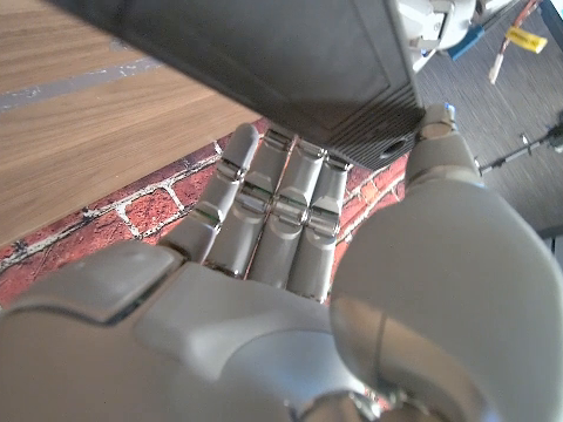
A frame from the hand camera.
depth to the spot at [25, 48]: 21.8 cm
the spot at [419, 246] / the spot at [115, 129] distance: 40.9 cm
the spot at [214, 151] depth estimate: 62.5 cm
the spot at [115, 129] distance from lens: 36.2 cm
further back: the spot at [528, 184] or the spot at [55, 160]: The spot at [528, 184]
